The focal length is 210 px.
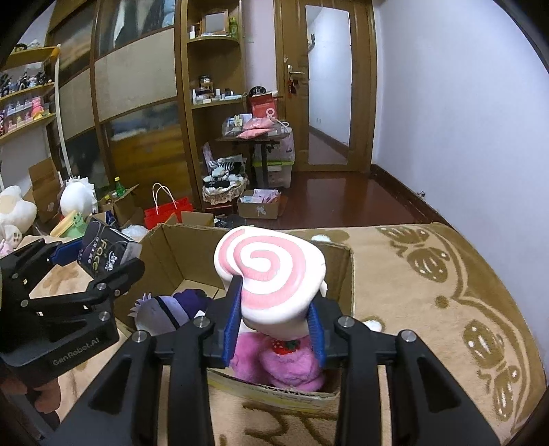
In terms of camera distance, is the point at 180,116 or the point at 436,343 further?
the point at 180,116

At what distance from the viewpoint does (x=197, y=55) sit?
93.6 cm

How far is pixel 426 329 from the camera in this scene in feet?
0.652

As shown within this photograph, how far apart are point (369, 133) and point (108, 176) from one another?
2.243 metres

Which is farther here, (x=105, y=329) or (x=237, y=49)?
(x=237, y=49)

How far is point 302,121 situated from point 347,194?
726 millimetres

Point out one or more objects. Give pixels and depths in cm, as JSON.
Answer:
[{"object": "beige patterned blanket", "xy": [429, 281], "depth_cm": 26.5}, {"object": "purple-white plush", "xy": [165, 309], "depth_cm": 20.8}]

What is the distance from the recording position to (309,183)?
1756 millimetres

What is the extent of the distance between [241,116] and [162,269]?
3.592ft

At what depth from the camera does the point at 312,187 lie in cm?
169.7

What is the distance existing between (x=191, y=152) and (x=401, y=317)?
50.15 inches

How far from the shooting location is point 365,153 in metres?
1.842

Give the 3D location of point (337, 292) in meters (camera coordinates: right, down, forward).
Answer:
(0.071, 0.072, 0.222)

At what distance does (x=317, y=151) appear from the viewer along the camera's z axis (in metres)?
1.860

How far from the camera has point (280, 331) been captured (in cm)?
10.1

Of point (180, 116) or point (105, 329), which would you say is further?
point (180, 116)

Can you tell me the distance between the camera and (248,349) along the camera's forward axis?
0.501ft

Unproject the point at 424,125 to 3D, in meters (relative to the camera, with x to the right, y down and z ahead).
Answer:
(1.055, -0.717, 1.073)
